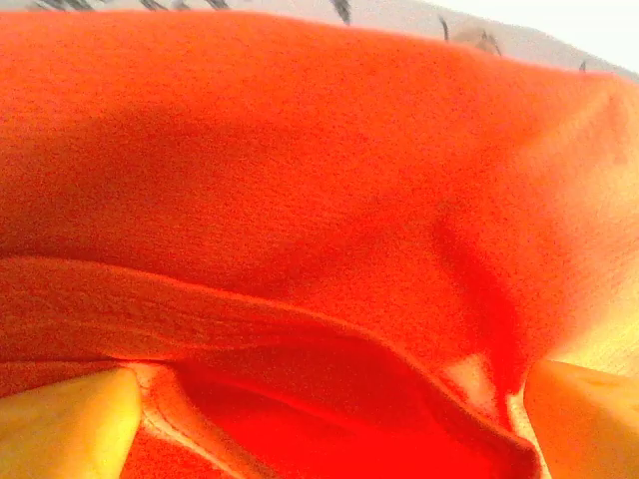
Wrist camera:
The horizontal offset in the image from the tool tip to the orange cloth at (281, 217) is 12 mm left.
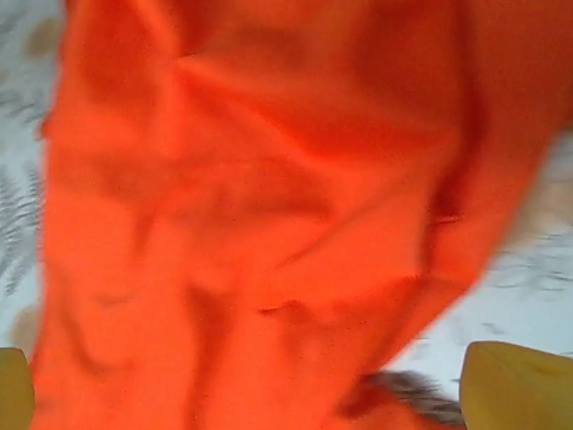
The horizontal offset in the image from the tool tip to the orange cloth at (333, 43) is 39 mm right.
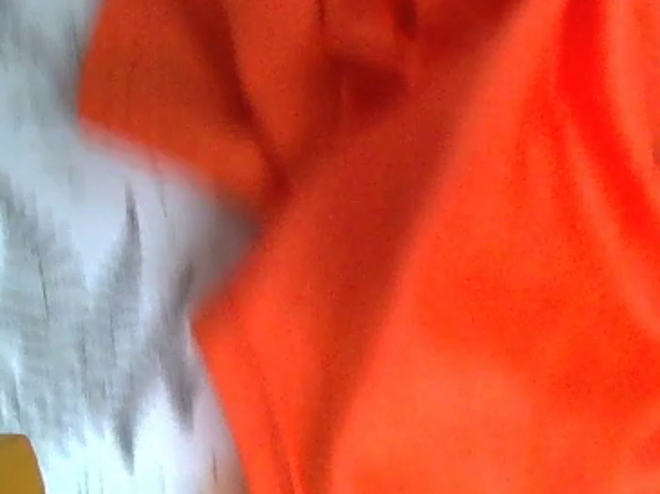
The horizontal offset in the image from the tool tip to the orange cloth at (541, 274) is 52 mm right.
